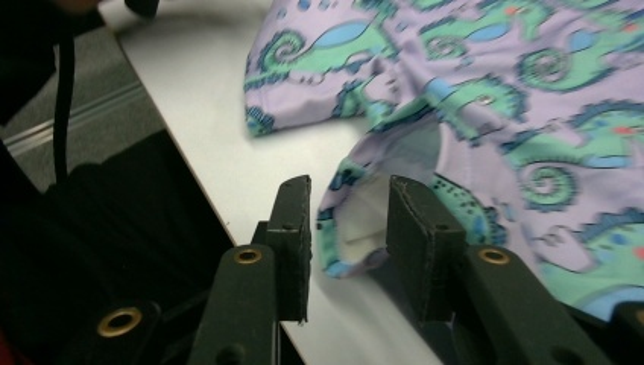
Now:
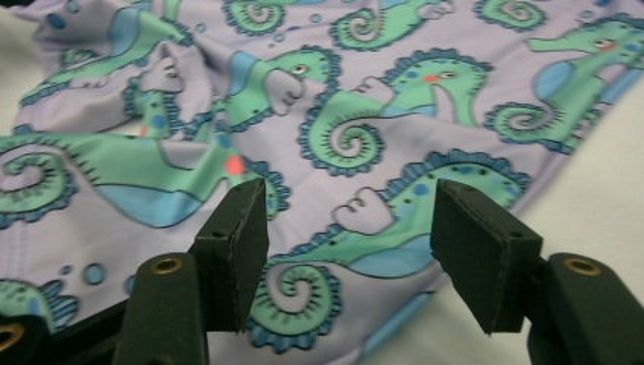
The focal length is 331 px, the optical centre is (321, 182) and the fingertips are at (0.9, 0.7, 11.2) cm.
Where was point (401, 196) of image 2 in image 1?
[599, 241]
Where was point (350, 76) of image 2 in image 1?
[536, 115]
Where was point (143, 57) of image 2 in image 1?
[353, 64]
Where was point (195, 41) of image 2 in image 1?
[401, 59]
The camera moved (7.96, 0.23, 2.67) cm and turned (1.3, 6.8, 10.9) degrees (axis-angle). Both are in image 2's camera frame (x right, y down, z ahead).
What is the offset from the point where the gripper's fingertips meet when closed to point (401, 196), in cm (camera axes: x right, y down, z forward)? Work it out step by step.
Match in image 1: (599, 241)
Lens distortion: small
Without the rotation = (599, 241) rotated by (-1.3, -6.8, -10.9) degrees = (545, 198)
Parallax in x = 545 - 401 = 144 px
Pixels from centre = 545 - 321 = 224 px
Depth = (focal length * move right - pixels from centre * move ahead) / parallax = (331 * 7.96 - 224 * 2.67) / 144 = (2634.76 - 598.08) / 144 = 2036.68 / 144 = 14.1 cm
Right of the camera = (x - centre x) * depth / focal length = (401 - 321) * 14.1 / 331 = 3.4 cm
Down from the camera = (y - centre y) * depth / focal length = (196 - 182) * 14.1 / 331 = 0.6 cm
From the fingertips = (right, down, depth) - fingertips = (3.4, 0.6, 14.1) - (0.9, 0.7, 11.2) = (2.5, -0.1, 2.9) cm
If I closed now, would that point be between the fingertips? no
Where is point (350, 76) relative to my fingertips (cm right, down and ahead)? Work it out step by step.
Match in image 1: (536, 115)
Lens distortion: small
Without the rotation = (536, 115) rotated by (-1.3, -6.8, -10.9) degrees = (469, 94)
Parallax in x = 469 - 350 = 119 px
Pixels from centre = 469 - 321 = 148 px
Depth = (focal length * move right - pixels from centre * move ahead) / parallax = (331 * 7.96 - 148 * 2.67) / 119 = (2634.76 - 395.16) / 119 = 2239.6 / 119 = 18.8 cm
Right of the camera = (x - centre x) * depth / focal length = (350 - 321) * 18.8 / 331 = 1.6 cm
Down from the camera = (y - centre y) * depth / focal length = (76 - 182) * 18.8 / 331 = -6.0 cm
From the fingertips = (right, down, depth) - fingertips = (1.6, -6.0, 18.8) - (0.9, 0.7, 11.2) = (0.7, -6.7, 7.6) cm
If I closed now, would that point be between the fingertips? no
